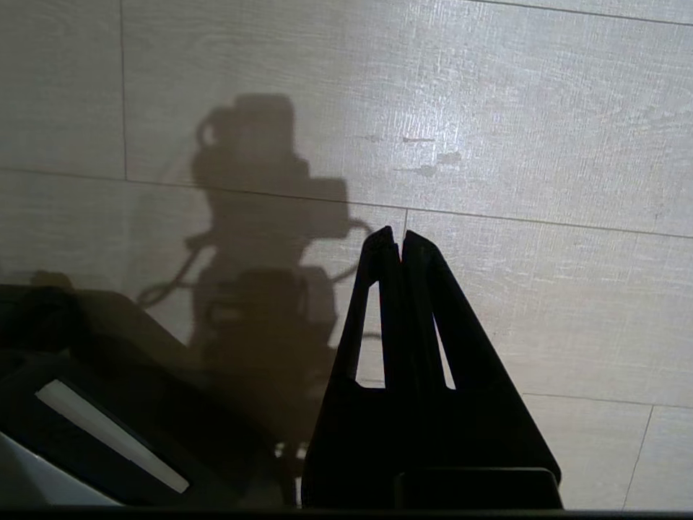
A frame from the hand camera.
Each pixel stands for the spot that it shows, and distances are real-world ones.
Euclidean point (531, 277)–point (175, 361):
40.8 centimetres.
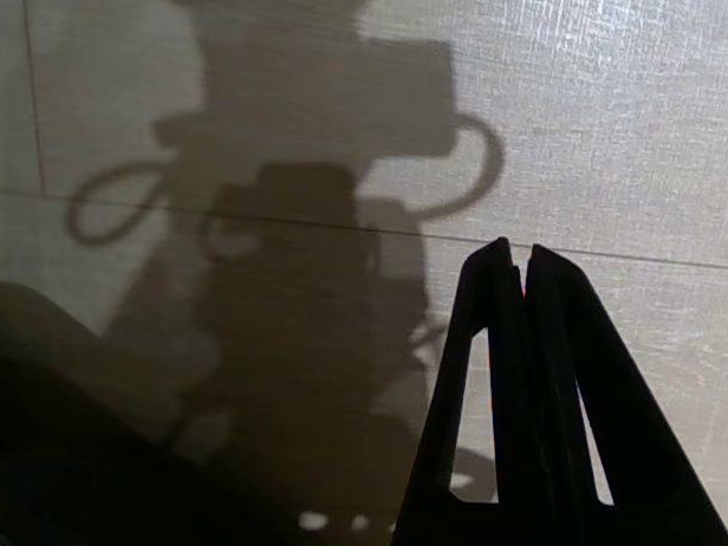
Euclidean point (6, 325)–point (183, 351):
11.1 centimetres.
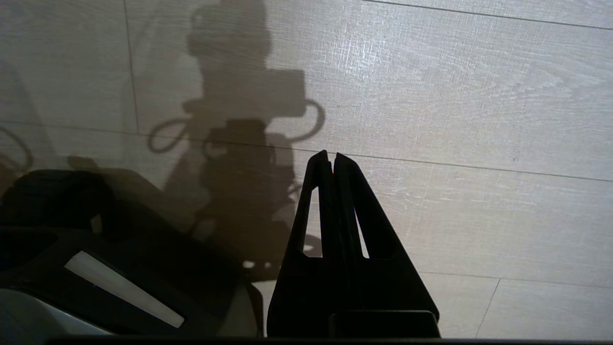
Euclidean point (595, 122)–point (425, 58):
26.9 centimetres.
